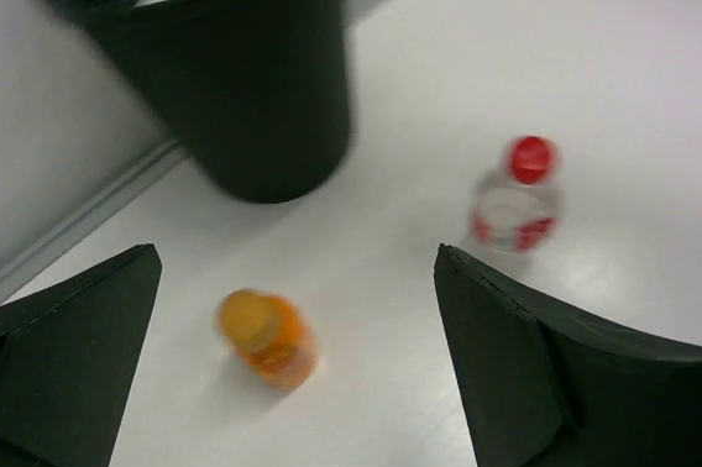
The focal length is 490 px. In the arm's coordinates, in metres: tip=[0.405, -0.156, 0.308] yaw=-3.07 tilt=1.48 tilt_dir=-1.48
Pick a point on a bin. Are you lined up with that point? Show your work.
Bin: pixel (247, 74)
Going straight down, the gripper lands at: (387, 424)
Gap right in the image ≈ -0.058 m
Gap up in the image ≈ 0.195 m
Image right, in the arm's axes = (cos(yaw), sin(yaw)) = (cos(-3.07), sin(-3.07)) = (-0.997, -0.072)
Image up, in the arm's axes = (-sin(yaw), cos(yaw)) = (0.072, -0.997)
Move = gap right · image right + gap up · image up = -0.058 · (-0.997, -0.072) + 0.195 · (0.072, -0.997) = (0.072, -0.190) m
Goal = tip + move = (0.405, -0.156) + (0.072, -0.190) = (0.477, -0.346) m
Length of the move = √(0.072² + (-0.190)²) = 0.203 m
Lined up (within 0.02 m)? 0.203 ≥ 0.02, so no
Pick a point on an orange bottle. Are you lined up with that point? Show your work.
Orange bottle: pixel (267, 337)
Going straight down, the gripper lands at: (387, 424)
Gap right in the image ≈ -0.069 m
Gap up in the image ≈ 0.042 m
Image right, in the arm's axes = (cos(yaw), sin(yaw)) = (cos(-3.07), sin(-3.07)) = (-0.997, -0.072)
Image up, in the arm's axes = (-sin(yaw), cos(yaw)) = (0.072, -0.997)
Move = gap right · image right + gap up · image up = -0.069 · (-0.997, -0.072) + 0.042 · (0.072, -0.997) = (0.072, -0.037) m
Goal = tip + move = (0.405, -0.156) + (0.072, -0.037) = (0.477, -0.193) m
Length of the move = √(0.072² + (-0.037)²) = 0.081 m
Lined up (within 0.02 m)? 0.081 ≥ 0.02, so no
